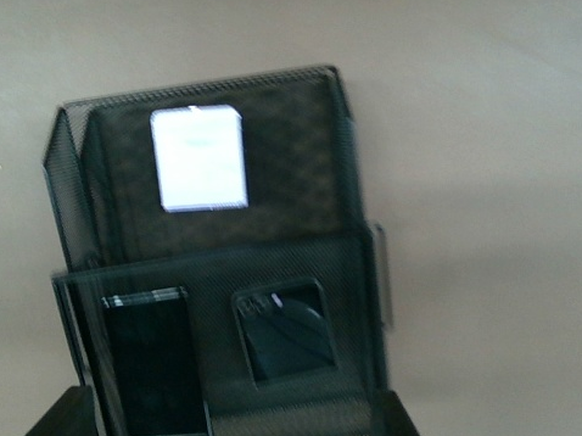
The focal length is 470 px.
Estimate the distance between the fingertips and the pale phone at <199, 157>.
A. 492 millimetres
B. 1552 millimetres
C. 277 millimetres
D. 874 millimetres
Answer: C
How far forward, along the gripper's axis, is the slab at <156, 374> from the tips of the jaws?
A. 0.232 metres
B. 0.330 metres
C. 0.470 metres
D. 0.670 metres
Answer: A
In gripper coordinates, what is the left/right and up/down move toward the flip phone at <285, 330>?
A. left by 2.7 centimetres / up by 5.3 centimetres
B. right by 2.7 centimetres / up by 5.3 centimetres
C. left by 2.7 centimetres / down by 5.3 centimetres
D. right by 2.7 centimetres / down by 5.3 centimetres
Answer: D
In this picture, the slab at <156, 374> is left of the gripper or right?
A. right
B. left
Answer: B
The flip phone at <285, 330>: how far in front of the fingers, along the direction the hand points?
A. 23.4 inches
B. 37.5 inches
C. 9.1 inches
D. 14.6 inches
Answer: C
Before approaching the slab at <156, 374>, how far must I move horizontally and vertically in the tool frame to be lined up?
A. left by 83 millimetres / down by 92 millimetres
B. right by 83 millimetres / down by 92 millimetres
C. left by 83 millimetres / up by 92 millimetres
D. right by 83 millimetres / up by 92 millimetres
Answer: A
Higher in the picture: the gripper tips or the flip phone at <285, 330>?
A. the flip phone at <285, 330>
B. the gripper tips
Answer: A
